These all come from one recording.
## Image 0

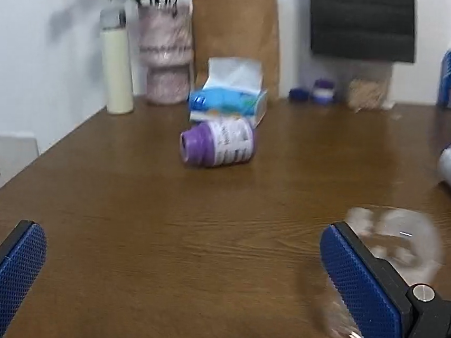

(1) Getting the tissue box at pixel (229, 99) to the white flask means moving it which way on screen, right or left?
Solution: Left
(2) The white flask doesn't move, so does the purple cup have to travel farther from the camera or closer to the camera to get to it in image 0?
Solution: Farther
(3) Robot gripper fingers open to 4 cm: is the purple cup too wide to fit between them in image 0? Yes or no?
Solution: Yes
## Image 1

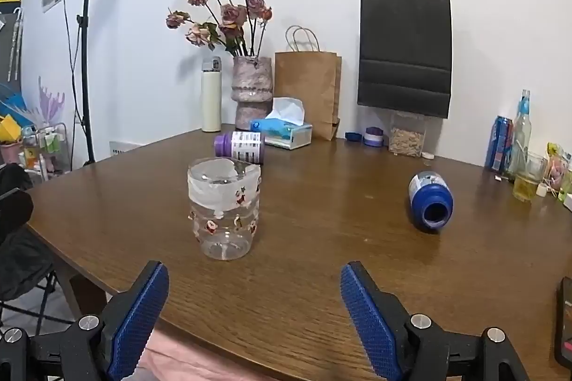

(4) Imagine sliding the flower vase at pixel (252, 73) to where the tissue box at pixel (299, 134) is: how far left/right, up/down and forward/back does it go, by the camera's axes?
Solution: Right 11.7 cm, down 21.3 cm, back 12.0 cm
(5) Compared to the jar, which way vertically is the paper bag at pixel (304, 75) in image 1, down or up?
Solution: Up
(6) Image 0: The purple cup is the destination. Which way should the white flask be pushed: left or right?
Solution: Right
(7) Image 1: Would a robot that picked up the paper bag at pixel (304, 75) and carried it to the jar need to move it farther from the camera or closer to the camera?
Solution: Closer
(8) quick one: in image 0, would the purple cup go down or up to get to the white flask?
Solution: Up
